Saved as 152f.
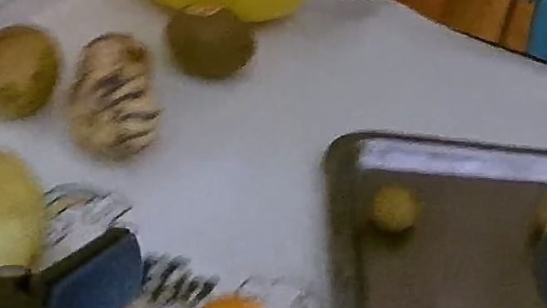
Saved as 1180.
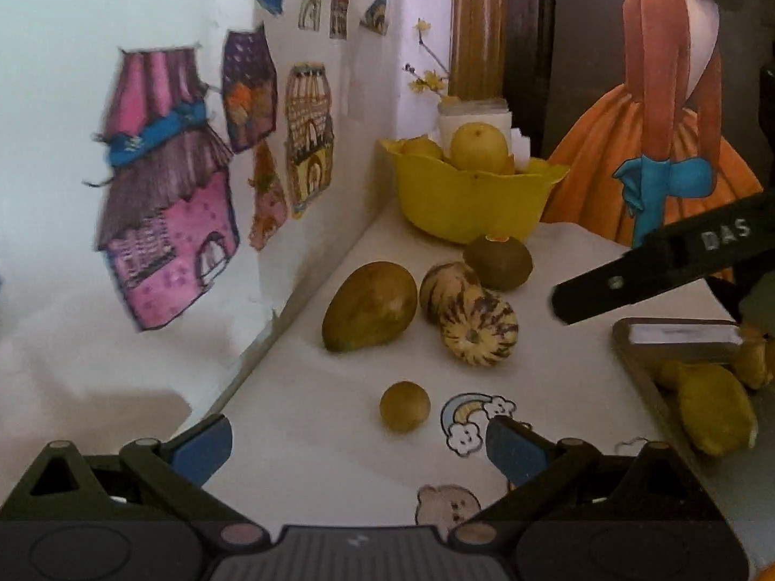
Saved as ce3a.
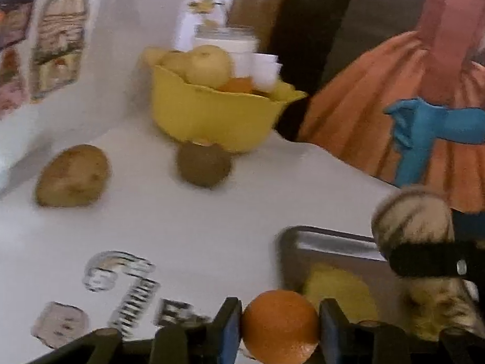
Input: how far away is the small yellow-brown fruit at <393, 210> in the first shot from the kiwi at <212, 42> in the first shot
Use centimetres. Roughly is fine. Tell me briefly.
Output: Approximately 17 cm.
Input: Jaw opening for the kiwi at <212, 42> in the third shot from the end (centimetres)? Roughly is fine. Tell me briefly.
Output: Somewhere near 6 cm.
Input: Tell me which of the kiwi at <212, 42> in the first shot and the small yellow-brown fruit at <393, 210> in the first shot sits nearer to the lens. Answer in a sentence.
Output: That's the small yellow-brown fruit.
